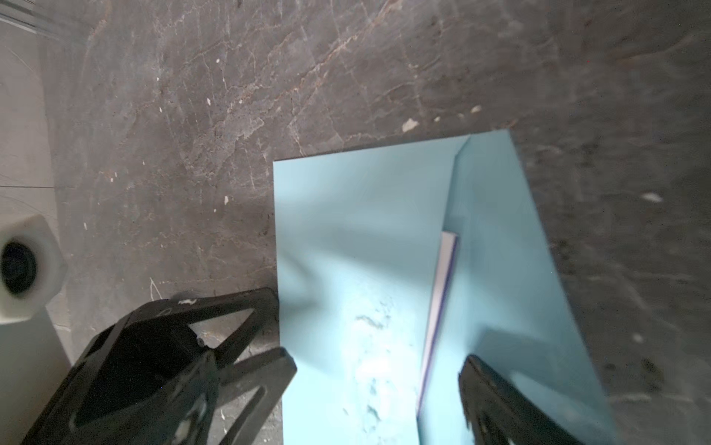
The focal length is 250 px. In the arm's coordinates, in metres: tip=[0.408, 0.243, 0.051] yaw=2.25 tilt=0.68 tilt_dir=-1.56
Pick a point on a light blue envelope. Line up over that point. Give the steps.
Light blue envelope: pixel (366, 207)
Where the gripper would land: (377, 324)
Error right in the image ~ -0.007 m
Error up in the image ~ 0.055 m
Image right, in the arm's axes = (cos(yaw), sin(yaw)) = (cos(2.25), sin(2.25)) = (-0.628, 0.778)
Image up, in the arm's axes = (-sin(yaw), cos(yaw)) = (-0.778, -0.628)
Move = error right * image right + error up * image up = -0.007 * (-0.628, 0.778) + 0.055 * (-0.778, -0.628) = (-0.038, -0.040) m
New position = tip + move = (0.408, 0.243) + (-0.038, -0.040) = (0.370, 0.203) m
Length of the move = sqrt((-0.038)**2 + (-0.040)**2) = 0.055 m
Lined up to begin with (within 0.02 m)? 0.055 >= 0.02, so no
